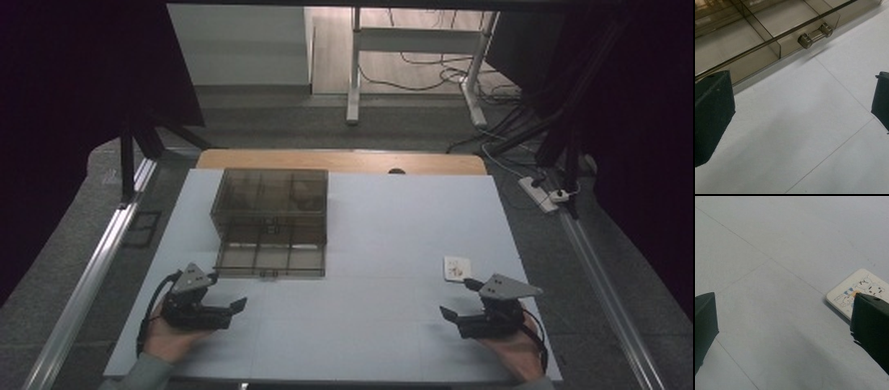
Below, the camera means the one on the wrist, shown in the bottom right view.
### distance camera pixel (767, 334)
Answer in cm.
14 centimetres from the camera.

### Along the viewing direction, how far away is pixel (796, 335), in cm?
14 centimetres.

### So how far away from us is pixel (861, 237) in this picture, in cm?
It's about 22 centimetres away.

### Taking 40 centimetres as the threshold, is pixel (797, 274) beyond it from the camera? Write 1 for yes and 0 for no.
0

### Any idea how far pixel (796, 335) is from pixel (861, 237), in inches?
Approximately 6 inches.

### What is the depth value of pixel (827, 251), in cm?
Somewhere near 20 centimetres.

